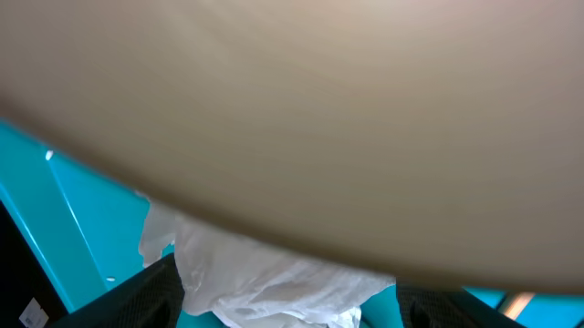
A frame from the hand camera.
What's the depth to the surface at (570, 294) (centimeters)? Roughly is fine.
Estimated at 14 cm.
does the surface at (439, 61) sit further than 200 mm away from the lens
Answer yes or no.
no
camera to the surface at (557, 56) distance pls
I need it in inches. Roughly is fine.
The camera is 3 in from the surface at (557, 56).
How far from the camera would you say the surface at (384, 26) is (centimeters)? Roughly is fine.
Its depth is about 9 cm.
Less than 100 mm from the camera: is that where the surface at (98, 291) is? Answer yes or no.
no
